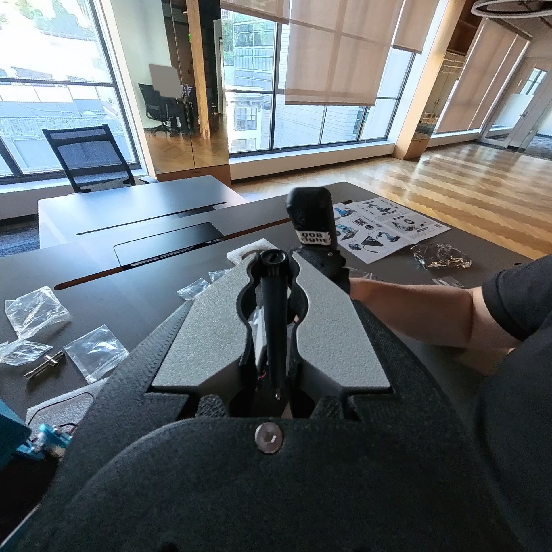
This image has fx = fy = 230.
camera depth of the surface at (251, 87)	3.367 m
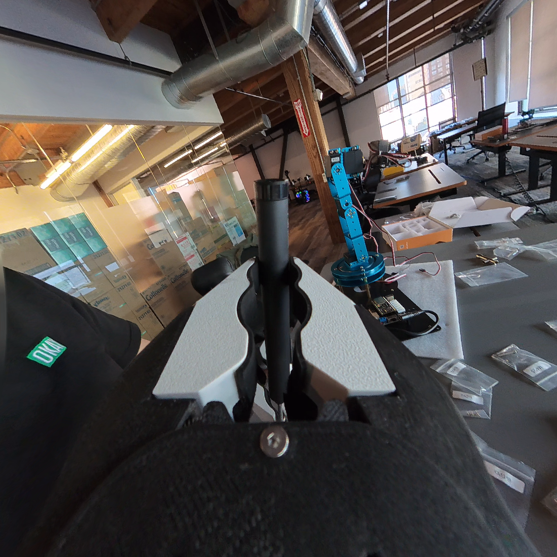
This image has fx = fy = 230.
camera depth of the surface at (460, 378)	0.314 m
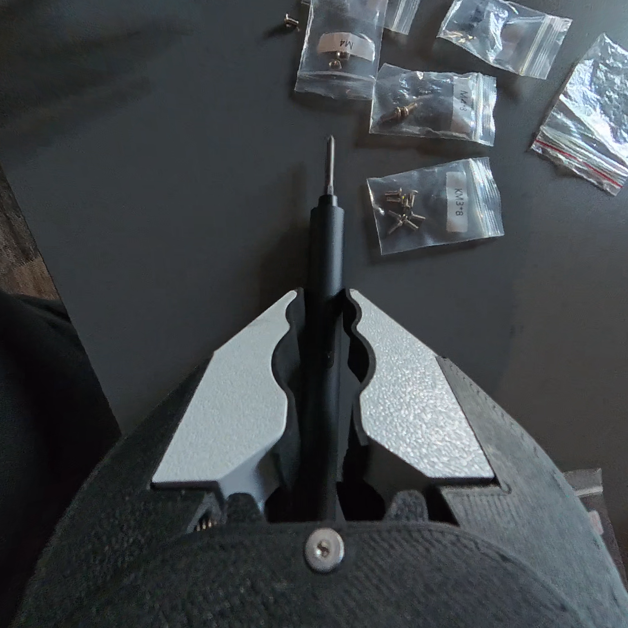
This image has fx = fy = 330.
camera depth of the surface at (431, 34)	0.177 m
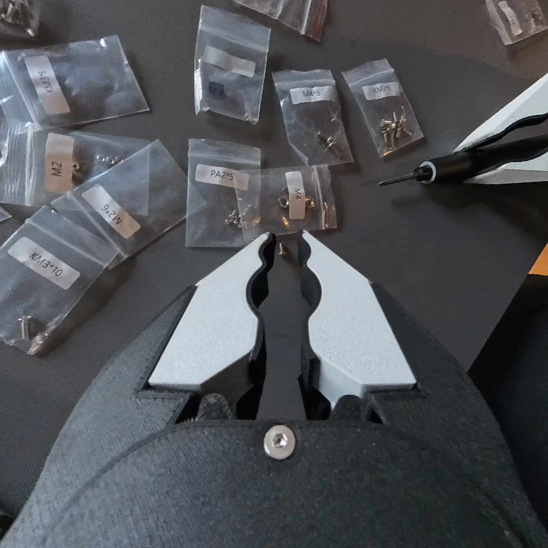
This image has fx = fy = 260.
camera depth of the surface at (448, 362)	0.067 m
